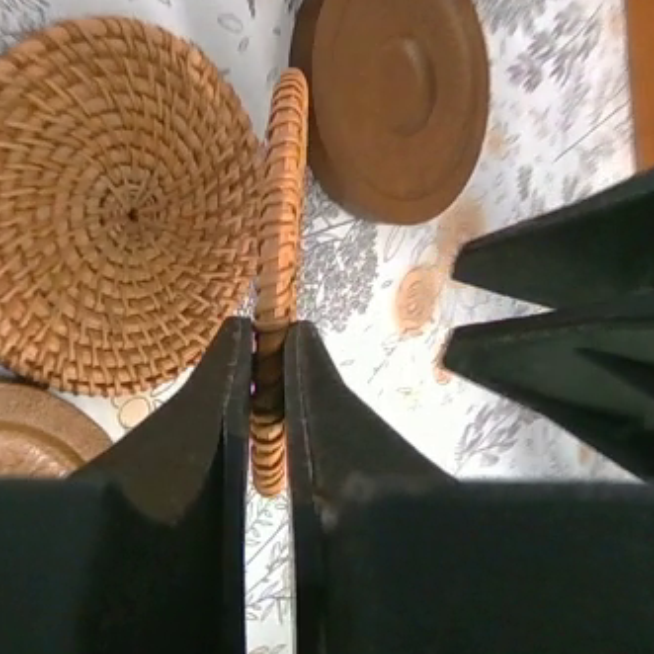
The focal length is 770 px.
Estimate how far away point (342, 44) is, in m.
0.270
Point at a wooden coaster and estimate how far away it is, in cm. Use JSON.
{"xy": [388, 46], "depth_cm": 29.0}
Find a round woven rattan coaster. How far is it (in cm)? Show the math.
Position in the image: (97, 170)
Endpoints: (89, 391), (101, 18)
Size in pixels = √((101 - 89)² + (391 - 18)²) = 373 px
Physical size ≈ 10.2 cm
Depth = focal length × physical size / size in pixels = 770 × 10.2 / 373 = 21.1 cm
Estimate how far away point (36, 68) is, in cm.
19.7
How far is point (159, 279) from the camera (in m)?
0.226
